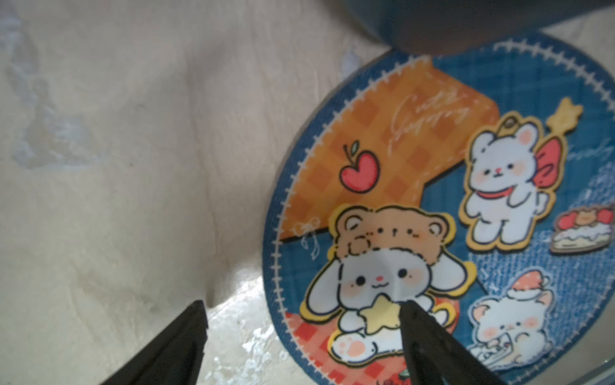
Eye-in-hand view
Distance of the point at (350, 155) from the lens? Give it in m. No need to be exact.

0.09 metres

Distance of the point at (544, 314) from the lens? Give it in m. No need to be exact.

0.12 metres

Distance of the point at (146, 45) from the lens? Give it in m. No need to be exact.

0.08 metres

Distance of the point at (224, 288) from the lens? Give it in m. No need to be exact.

0.10 metres

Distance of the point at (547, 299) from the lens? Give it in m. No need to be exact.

0.11 metres

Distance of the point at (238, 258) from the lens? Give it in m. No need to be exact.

0.10 metres

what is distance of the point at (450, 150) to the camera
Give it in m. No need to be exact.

0.09 metres

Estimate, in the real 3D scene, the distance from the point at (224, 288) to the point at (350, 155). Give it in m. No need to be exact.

0.08 metres

